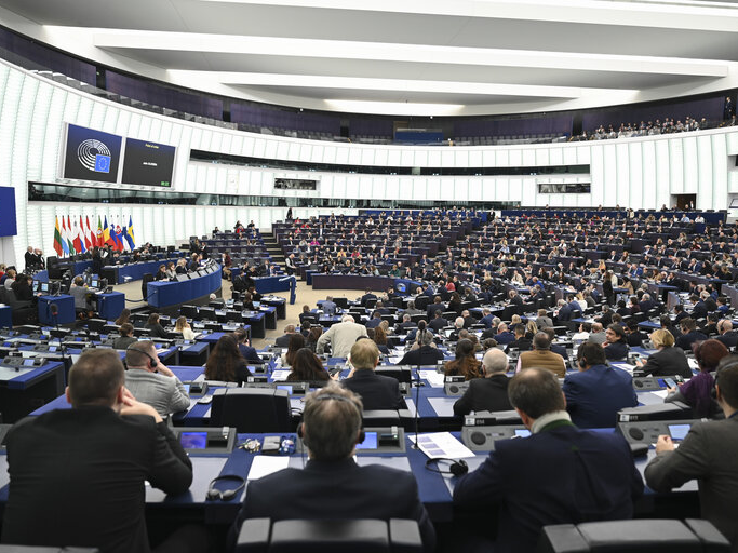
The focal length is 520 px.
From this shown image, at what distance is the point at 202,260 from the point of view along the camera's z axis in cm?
2115

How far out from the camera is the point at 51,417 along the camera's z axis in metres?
2.04

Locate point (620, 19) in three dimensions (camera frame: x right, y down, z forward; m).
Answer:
(9.18, -9.36, 19.11)

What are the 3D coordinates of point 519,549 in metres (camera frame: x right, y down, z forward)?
(0.59, 1.08, 2.07)

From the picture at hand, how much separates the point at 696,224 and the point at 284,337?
1953cm

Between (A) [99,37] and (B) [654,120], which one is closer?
(A) [99,37]

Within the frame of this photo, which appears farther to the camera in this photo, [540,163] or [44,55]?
[540,163]

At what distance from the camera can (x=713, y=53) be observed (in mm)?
23238

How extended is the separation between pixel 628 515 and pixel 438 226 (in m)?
25.3

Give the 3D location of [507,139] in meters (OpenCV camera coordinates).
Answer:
(9.56, -9.44, 36.14)

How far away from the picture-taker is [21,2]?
61.1ft

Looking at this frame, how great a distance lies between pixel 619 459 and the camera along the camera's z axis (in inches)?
84.4

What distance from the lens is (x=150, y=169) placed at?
79.6 feet

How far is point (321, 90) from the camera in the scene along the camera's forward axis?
32884mm

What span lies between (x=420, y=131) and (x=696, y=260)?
86.8 ft

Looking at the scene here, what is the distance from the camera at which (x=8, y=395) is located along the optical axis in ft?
20.5

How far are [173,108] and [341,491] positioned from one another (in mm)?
31578

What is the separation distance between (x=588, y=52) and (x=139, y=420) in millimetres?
25245

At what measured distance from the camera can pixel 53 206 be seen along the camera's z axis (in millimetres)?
19559

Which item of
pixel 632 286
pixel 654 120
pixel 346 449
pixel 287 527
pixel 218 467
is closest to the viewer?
pixel 287 527

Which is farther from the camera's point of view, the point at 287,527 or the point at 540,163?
the point at 540,163

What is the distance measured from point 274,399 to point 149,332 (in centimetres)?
543

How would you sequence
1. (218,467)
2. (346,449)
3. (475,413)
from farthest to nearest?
(475,413) → (218,467) → (346,449)
